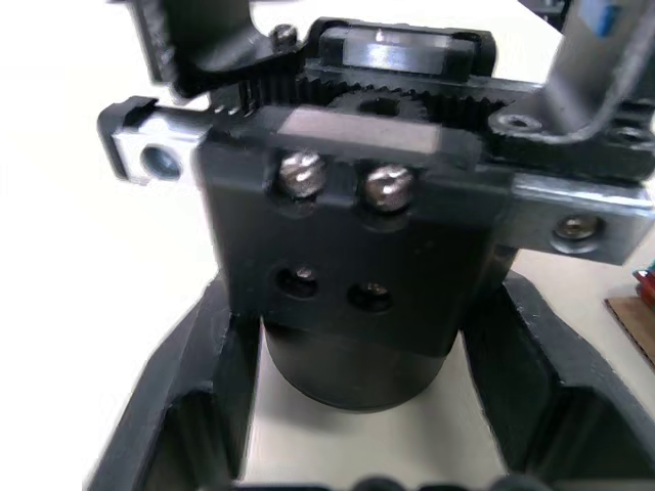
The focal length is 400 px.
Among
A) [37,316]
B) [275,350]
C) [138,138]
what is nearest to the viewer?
[138,138]

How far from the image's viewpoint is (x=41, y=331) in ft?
0.334

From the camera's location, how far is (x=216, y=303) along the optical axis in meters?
0.072

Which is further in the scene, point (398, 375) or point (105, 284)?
point (105, 284)

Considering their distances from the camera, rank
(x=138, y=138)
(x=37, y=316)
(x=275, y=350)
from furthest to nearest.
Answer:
(x=37, y=316)
(x=275, y=350)
(x=138, y=138)

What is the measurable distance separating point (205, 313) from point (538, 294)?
0.058 metres

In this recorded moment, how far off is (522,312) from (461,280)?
20 millimetres

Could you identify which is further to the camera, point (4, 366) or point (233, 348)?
point (4, 366)

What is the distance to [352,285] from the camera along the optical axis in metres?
0.057

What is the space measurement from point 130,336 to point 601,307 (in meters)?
0.129

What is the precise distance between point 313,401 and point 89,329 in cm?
6.1

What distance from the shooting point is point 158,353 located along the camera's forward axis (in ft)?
0.209

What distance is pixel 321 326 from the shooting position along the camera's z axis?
0.062 meters

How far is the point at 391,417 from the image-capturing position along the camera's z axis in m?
0.089

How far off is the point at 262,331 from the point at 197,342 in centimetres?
2.6

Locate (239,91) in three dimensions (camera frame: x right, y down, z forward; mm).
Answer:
(-15, -24, 66)

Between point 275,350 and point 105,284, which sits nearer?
point 275,350

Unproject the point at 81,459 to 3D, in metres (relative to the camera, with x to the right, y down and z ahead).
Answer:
(-0.051, 0.045, 0.080)

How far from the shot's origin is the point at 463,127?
0.069 meters

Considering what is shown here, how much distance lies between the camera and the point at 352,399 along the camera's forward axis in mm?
85

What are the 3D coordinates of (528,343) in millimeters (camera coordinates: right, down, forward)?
(31, 16, 62)

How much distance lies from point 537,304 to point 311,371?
0.141ft

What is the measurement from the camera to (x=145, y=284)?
0.114 metres
